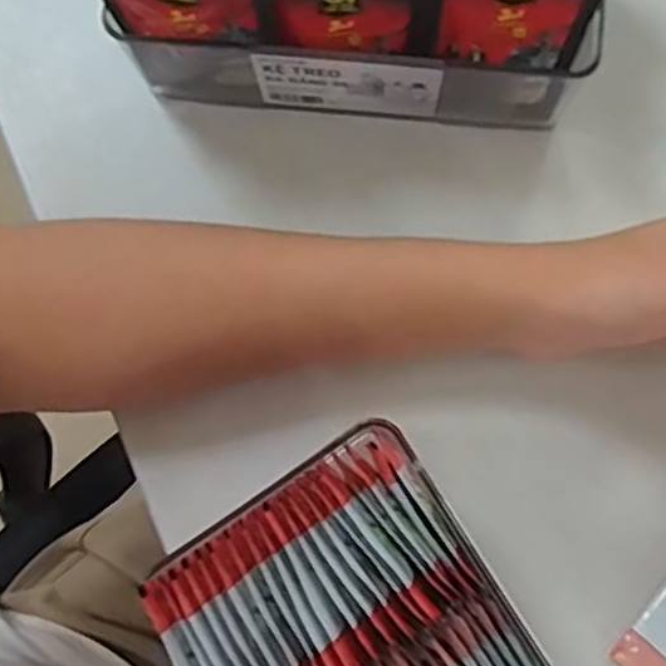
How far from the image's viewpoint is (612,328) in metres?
0.289

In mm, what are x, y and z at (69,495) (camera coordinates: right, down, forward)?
(-214, 130, 658)

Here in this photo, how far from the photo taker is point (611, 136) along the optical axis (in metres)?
0.368

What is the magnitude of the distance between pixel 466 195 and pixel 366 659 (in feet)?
0.687

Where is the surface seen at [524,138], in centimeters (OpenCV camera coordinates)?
(9.4, -9.6, 37.0)

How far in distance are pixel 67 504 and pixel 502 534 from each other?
0.432 meters

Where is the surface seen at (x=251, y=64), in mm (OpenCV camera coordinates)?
(-36, -118, 331)

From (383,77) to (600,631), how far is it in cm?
25.4

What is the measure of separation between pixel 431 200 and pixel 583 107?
0.286 ft

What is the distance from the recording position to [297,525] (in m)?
0.279

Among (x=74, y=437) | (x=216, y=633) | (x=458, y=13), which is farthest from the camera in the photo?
(x=74, y=437)

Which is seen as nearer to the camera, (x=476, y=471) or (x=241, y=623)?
(x=241, y=623)

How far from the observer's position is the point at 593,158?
36.7 cm

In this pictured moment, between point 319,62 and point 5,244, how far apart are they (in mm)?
151

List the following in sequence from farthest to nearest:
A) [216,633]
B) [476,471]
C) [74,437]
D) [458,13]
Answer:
[74,437]
[476,471]
[458,13]
[216,633]

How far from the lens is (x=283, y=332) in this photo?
0.318 meters

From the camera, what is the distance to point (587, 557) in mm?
341

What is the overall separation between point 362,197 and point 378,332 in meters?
0.098

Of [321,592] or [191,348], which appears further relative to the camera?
[191,348]

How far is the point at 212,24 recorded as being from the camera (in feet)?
1.009

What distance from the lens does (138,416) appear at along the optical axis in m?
0.352

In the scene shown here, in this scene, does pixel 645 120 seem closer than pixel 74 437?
Yes

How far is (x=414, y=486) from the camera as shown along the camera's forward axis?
28.6 centimetres
